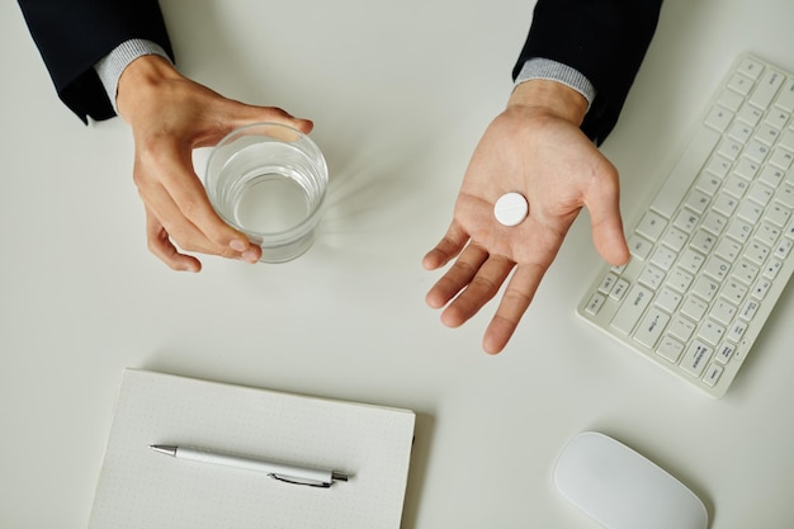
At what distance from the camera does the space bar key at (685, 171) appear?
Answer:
Approx. 28.3 in
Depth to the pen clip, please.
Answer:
Approx. 25.8 in
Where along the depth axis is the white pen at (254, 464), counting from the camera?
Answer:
Approx. 25.7 in
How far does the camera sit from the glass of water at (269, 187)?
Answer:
Approx. 28.4 in
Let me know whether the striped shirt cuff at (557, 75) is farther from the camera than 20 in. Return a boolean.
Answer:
True
